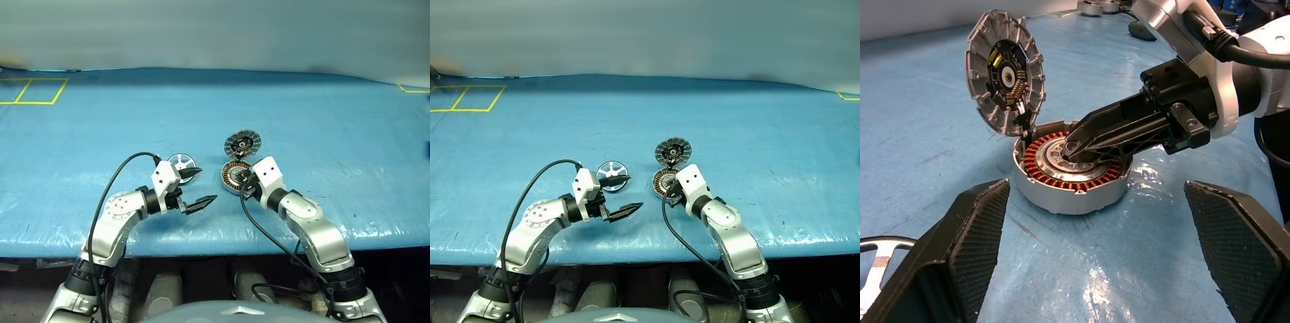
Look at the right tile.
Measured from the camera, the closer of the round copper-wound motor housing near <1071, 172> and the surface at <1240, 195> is the surface at <1240, 195>.
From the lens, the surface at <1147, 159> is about 26.2 cm away.
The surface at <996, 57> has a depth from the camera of 18.7 cm.
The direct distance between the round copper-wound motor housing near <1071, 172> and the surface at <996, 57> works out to 9.9 cm.
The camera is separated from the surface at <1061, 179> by 18.9 cm.
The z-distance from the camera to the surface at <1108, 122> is 21.0 cm.
